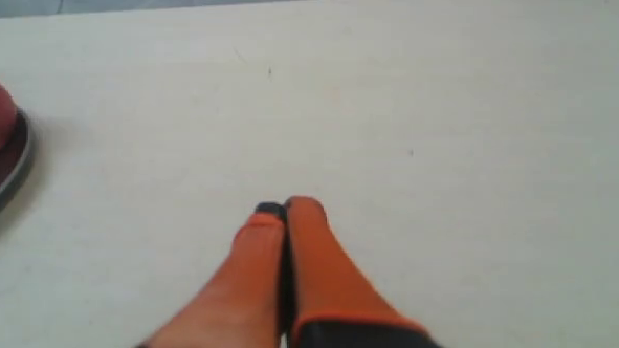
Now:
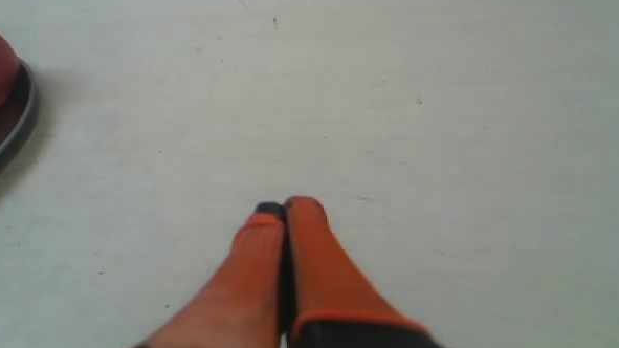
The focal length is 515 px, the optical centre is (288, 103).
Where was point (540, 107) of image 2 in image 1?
[528, 157]
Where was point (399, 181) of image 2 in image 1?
[392, 229]
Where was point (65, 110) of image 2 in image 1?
[61, 157]
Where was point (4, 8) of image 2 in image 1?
[4, 56]
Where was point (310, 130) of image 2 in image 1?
[304, 178]
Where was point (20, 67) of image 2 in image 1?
[18, 115]
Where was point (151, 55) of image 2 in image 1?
[148, 102]
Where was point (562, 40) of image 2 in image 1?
[547, 92]
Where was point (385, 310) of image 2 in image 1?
on the gripper
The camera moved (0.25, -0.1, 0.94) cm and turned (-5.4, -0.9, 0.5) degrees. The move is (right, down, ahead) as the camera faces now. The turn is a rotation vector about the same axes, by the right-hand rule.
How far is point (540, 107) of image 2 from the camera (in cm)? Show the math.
Same point in image 1: (528, 157)
Lens distortion: small
Corrected for the turn = (528, 157) rotated by (5.4, 0.9, -0.5) degrees = (537, 106)
Disparity in x = 537 − 540 = -3 px, too small to triangulate
Estimated depth ≈ 36.5 cm
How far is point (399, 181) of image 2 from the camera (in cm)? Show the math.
Same point in image 1: (392, 229)
Lens distortion: small
Corrected for the turn = (392, 229) rotated by (5.4, 0.9, -0.5) degrees = (399, 178)
Disparity in y = 178 − 181 = -3 px, too small to triangulate
Estimated depth ≈ 32.8 cm
